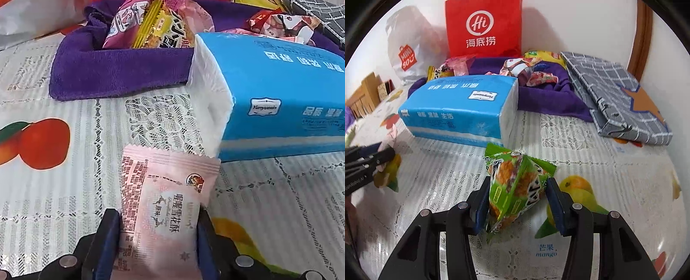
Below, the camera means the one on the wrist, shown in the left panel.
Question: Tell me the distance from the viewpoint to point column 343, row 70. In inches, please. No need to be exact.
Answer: 6

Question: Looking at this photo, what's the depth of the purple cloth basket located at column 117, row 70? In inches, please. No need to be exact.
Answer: 7

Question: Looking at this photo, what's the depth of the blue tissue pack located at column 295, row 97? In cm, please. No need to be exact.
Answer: 12

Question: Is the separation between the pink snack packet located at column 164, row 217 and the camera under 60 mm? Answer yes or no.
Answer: No.

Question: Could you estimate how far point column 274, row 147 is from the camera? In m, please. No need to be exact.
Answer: 0.15

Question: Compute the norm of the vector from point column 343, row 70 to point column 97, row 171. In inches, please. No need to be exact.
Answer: 8

